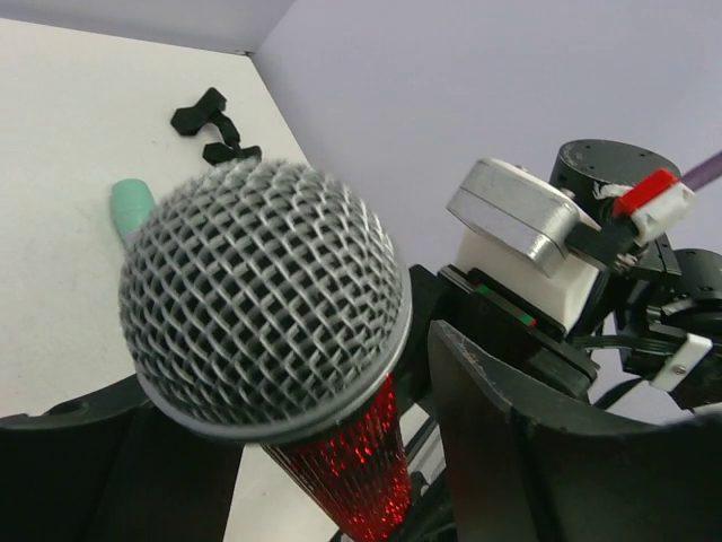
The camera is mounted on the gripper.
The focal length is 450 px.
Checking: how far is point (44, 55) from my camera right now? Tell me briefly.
About 50.7 centimetres.
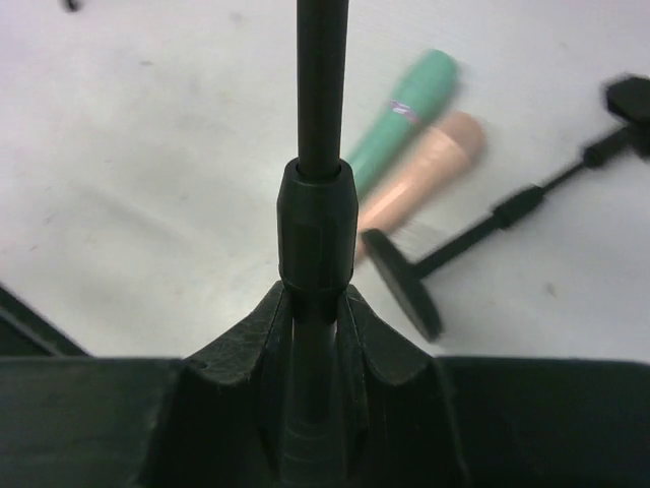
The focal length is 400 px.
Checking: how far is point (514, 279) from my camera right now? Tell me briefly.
About 37.0 centimetres.
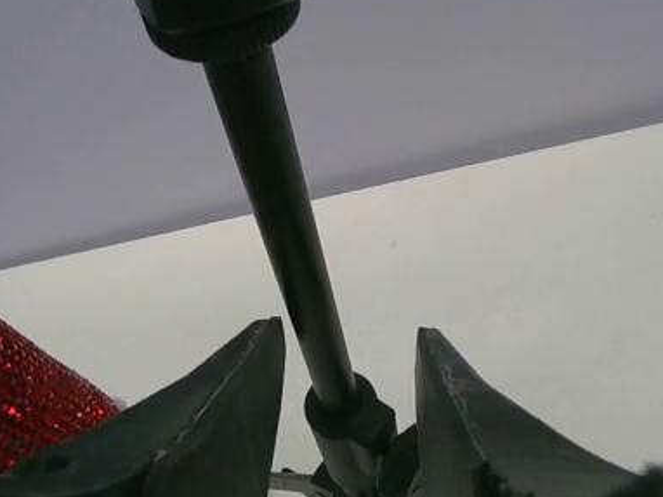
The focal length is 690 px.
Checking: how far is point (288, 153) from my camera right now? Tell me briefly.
About 11.0 centimetres.
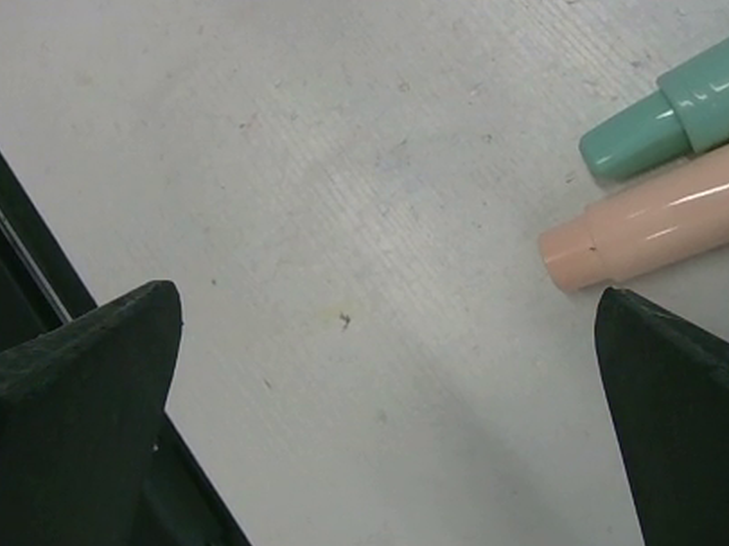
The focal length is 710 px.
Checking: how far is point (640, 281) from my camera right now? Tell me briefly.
About 27.2 centimetres.
